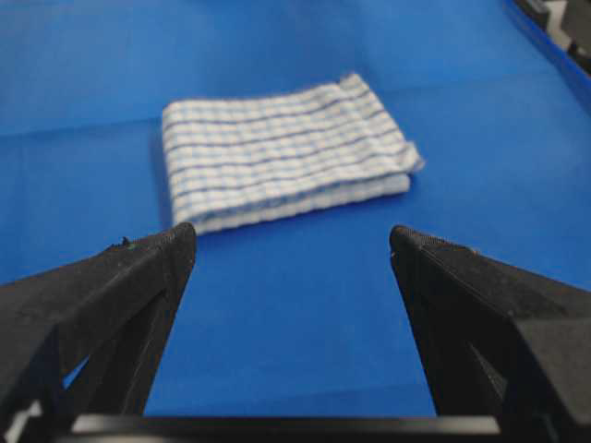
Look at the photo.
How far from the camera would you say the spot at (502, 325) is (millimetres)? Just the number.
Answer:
93
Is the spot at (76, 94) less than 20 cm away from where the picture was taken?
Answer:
no
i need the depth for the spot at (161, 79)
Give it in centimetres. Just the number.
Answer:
56.5
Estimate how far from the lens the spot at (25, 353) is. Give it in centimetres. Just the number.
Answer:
9.0
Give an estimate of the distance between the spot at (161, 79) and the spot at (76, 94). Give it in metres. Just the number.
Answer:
0.080
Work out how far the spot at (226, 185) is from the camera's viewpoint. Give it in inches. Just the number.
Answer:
16.8
